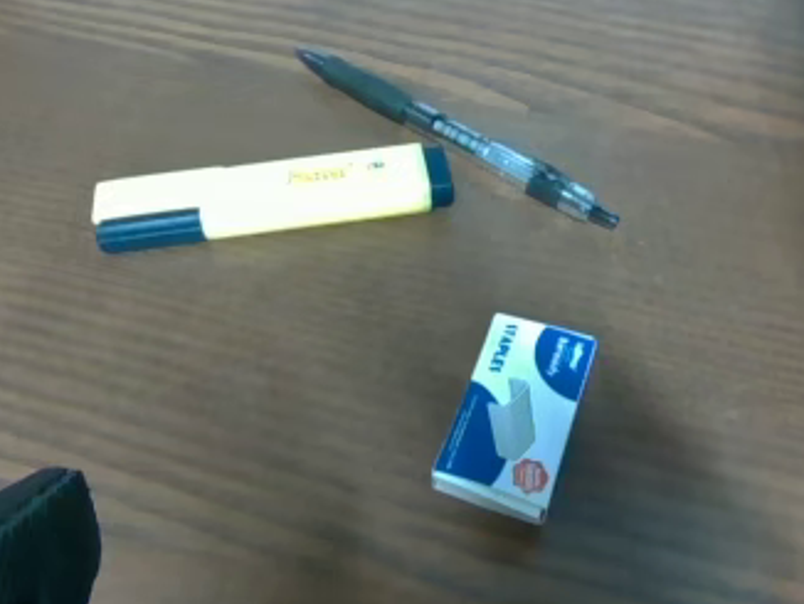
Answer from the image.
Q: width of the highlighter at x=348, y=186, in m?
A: 0.022 metres
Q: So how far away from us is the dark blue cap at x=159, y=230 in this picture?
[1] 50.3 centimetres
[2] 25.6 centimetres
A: [2]
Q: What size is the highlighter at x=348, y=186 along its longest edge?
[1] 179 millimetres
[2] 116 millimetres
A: [2]
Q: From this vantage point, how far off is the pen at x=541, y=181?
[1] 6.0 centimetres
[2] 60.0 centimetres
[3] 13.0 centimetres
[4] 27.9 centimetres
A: [4]
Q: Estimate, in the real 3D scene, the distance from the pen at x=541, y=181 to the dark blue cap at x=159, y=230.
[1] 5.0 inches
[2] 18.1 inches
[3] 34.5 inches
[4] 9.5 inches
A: [1]
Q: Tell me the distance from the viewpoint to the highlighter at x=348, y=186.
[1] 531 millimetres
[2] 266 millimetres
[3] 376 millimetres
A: [2]
